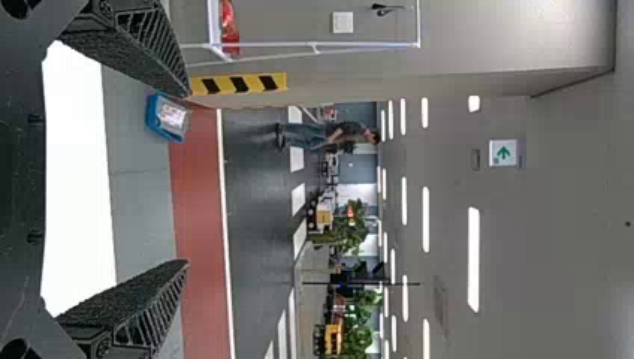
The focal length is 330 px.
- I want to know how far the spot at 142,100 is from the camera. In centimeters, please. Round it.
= 187
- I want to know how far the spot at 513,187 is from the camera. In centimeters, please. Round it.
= 298
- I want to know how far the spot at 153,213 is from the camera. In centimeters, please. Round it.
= 193
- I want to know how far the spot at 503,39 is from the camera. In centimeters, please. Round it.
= 187
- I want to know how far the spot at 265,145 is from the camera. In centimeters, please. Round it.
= 468
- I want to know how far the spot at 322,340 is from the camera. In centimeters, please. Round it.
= 878
